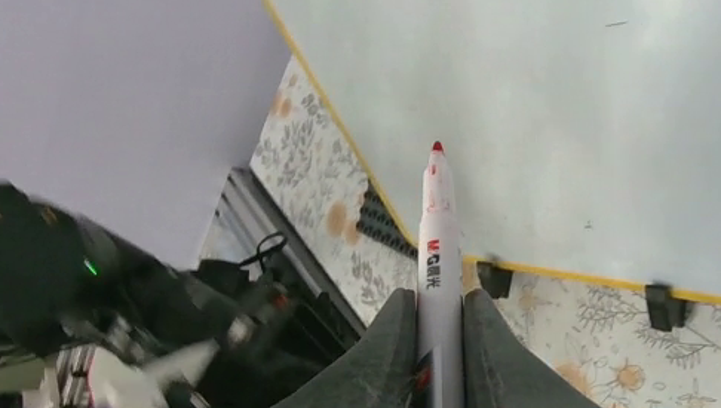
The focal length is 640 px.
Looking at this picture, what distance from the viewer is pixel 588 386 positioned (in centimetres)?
43.0

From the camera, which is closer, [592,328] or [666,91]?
[666,91]

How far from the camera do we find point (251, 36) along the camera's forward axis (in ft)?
2.999

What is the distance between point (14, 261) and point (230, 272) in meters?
0.406

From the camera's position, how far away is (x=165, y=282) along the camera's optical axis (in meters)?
0.362

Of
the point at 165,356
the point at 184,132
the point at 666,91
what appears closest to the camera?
the point at 666,91

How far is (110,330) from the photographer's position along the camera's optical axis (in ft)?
1.119

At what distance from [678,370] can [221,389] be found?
272 millimetres

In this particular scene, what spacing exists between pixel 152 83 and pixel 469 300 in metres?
0.833

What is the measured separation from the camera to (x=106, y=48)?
844 mm

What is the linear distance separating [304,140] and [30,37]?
334 millimetres

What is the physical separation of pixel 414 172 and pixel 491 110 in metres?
0.119

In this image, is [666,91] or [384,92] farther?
[384,92]

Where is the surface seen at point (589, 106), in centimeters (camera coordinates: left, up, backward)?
(-11.8, 5.0, -31.8)

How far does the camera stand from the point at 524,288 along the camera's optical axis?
49.2 centimetres

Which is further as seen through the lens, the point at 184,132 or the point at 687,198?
the point at 184,132

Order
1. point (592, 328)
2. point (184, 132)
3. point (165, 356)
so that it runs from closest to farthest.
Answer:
point (165, 356)
point (592, 328)
point (184, 132)

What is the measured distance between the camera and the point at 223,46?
90.3 cm

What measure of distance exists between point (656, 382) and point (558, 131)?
18.0 centimetres

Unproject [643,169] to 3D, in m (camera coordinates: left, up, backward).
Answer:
(-0.147, 0.018, -0.319)

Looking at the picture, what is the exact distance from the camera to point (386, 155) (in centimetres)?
50.0

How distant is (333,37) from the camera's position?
451mm

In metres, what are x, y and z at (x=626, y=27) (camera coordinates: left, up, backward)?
(-0.119, 0.079, -0.274)
